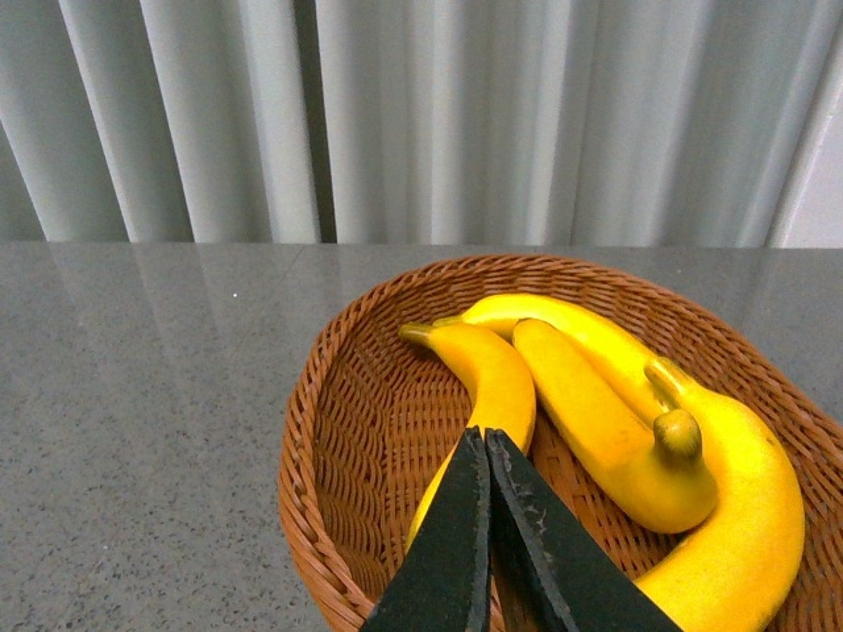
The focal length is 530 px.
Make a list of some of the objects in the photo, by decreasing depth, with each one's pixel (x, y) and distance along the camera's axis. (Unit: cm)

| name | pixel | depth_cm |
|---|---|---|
| white curtain | [710, 123] | 58.2 |
| yellow banana | [618, 356] | 32.7 |
| brown wicker basket | [372, 416] | 31.6 |
| yellow banana | [498, 382] | 29.7 |
| yellow banana | [659, 477] | 20.2 |
| yellow banana | [735, 570] | 18.8 |

